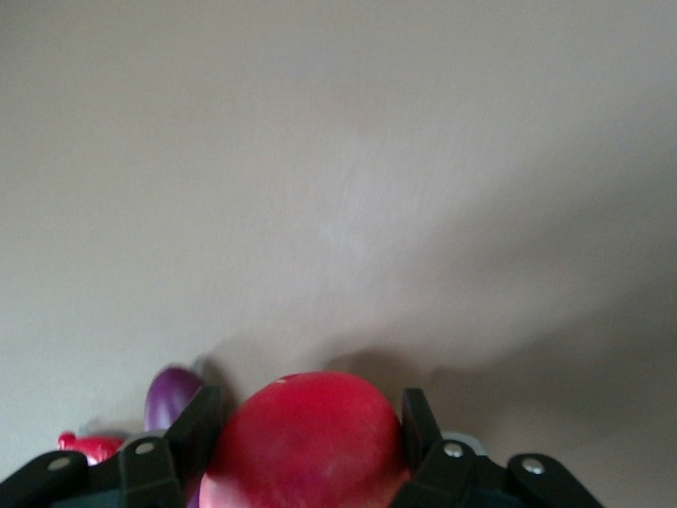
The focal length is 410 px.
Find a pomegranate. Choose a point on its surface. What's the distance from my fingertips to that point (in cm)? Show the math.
Where the fingertips would meet: at (314, 404), depth ≈ 16.4 cm
Pomegranate: at (308, 438), depth ≈ 12.3 cm
Forward = object depth - fingertip depth = 12.3 - 16.4 = -4.1 cm
Right of the fingertips ≈ 0.1 cm
Down from the fingertips ≈ -0.5 cm
Total distance = √(forward² + right² + down²) = √((-4.1)² + 0.1² + (-0.5)²) = 4.1 cm
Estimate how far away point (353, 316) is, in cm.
18.8
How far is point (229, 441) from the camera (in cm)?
13.0
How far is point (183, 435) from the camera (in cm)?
12.0
